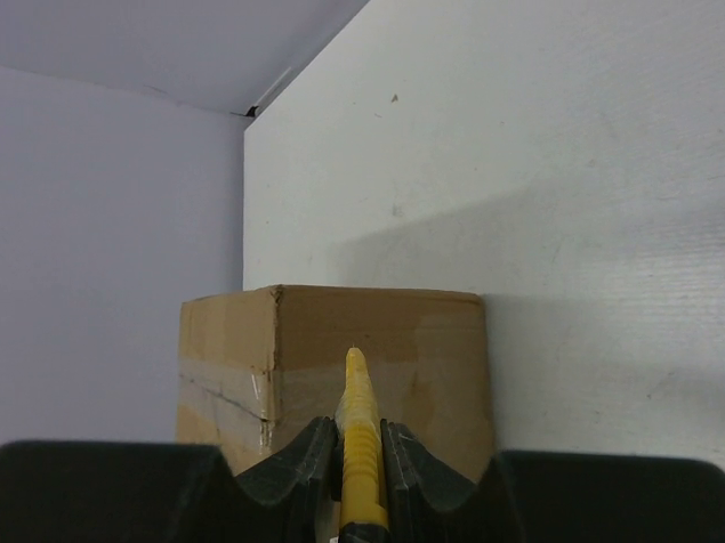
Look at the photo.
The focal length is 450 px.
> Which sits in front relative to the camera, the box near column 373, row 330 or the knife near column 360, row 426?
The knife.
> Please determine whether the spot at pixel column 509, row 112 is closer to the camera than the spot at pixel column 38, row 142. (yes/no)
Yes.
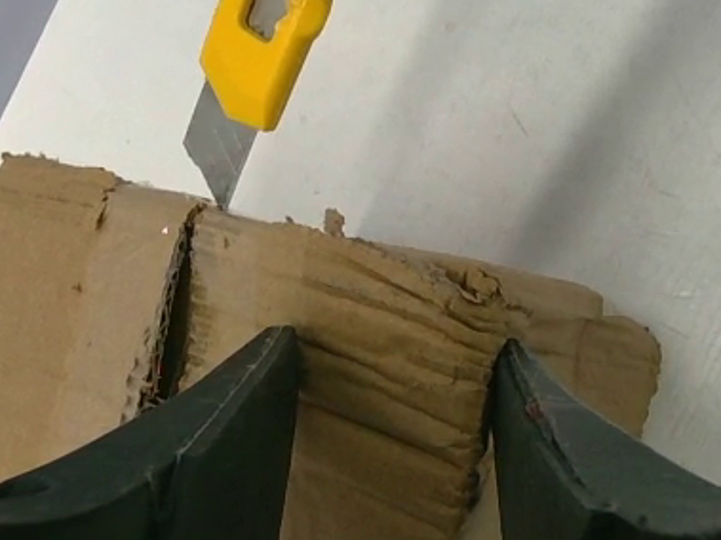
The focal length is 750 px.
> Which sits in front relative to the camera, the yellow knife near column 272, row 19 or the spot at pixel column 543, row 113?
The yellow knife near column 272, row 19.
> Please determine whether the spot at pixel column 303, row 516 is closer to the camera than the spot at pixel column 691, row 27. (yes/no)
Yes.
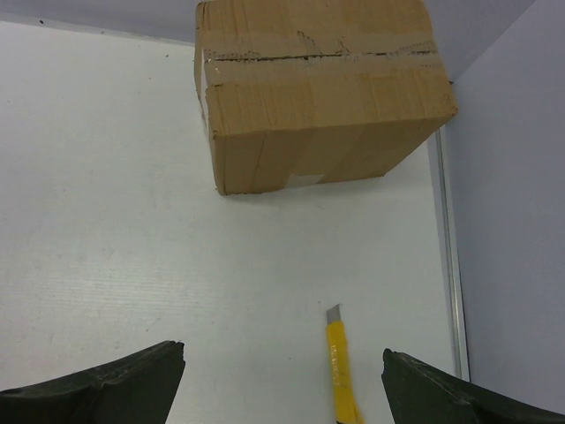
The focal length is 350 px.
> Which sits in front relative to the camera, the yellow utility knife near column 340, row 367 or the spot at pixel column 88, row 395?
The spot at pixel column 88, row 395.
> Please determine whether the spot at pixel column 357, row 47 is closer to the camera than the spot at pixel column 428, row 253. (yes/no)
Yes.
